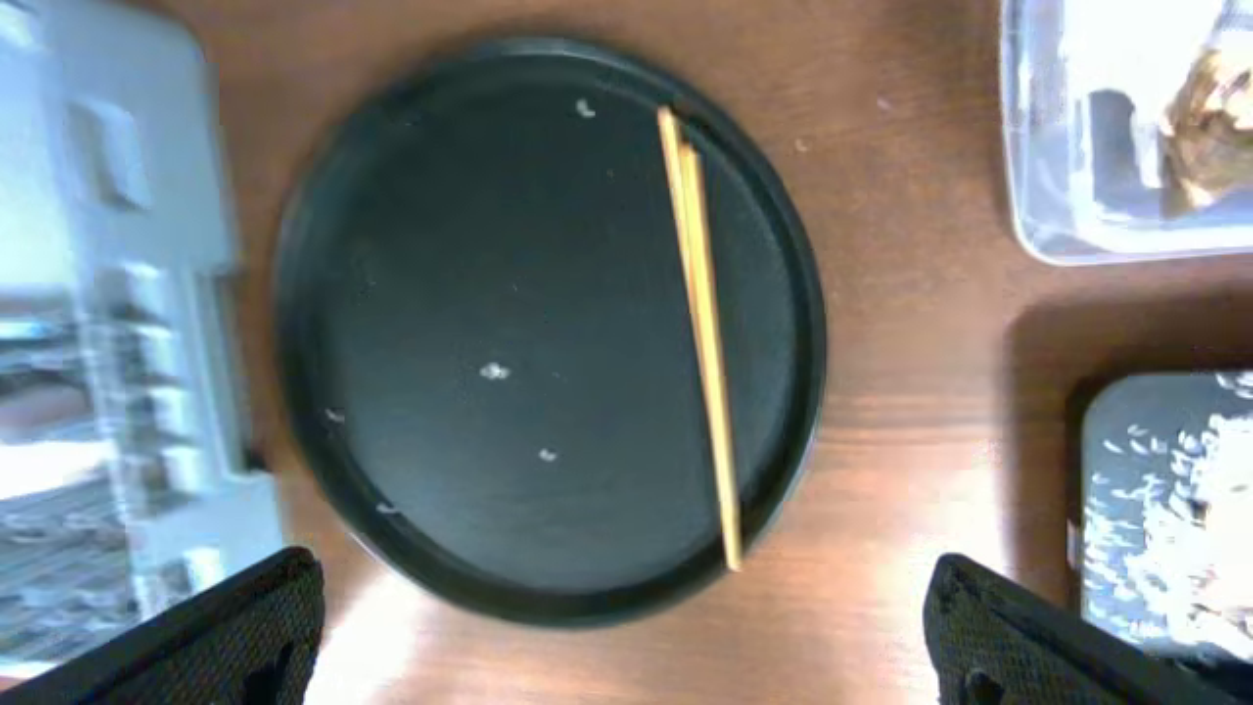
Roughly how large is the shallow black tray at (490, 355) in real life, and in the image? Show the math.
Physical size ~ 35.8 cm
Edge pixels: (452, 57), (646, 607)
Apparent size = sqrt((646 - 452)**2 + (607 - 57)**2) = 583 px
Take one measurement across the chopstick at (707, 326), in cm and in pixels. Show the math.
Physical size ~ 25.4 cm
Edge pixels: (675, 116), (741, 549)
Apparent size = sqrt((741 - 675)**2 + (549 - 116)**2) = 438 px
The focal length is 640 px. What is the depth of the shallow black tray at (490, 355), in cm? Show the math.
Depth = focal length * physical size / apparent size = 640 * 35.8 / 583 = 39.3 cm
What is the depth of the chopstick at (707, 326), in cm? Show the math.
Depth = focal length * physical size / apparent size = 640 * 25.4 / 438 = 37.1 cm
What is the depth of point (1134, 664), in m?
0.062
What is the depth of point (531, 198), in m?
0.393
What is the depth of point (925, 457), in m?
0.357
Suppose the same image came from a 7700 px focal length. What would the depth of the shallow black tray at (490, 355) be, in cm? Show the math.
Depth = focal length * physical size / apparent size = 7700 * 35.8 / 583 = 472.8 cm
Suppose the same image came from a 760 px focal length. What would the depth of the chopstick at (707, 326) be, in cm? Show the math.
Depth = focal length * physical size / apparent size = 760 * 25.4 / 438 = 44.1 cm
